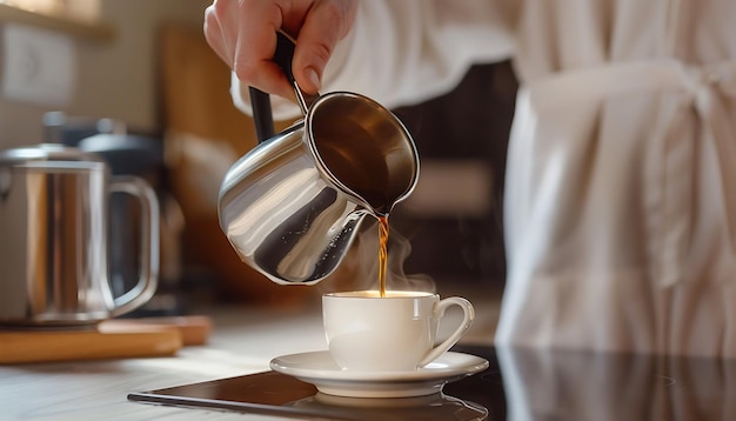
Nearer to camera: the black handle seen at (263,98), or the spot at pixel (29,199)?
the black handle seen at (263,98)
Now determine: the stainless steel pitcher seen at (313,182) or the cup handle seen at (146,244), which is farther from the camera?
the cup handle
Report the depth value at the white coffee cup. Measure in m.
0.795 m
Which one is less deep in the scene, the spot at pixel (312,213) or the spot at pixel (152,59)?
the spot at pixel (312,213)
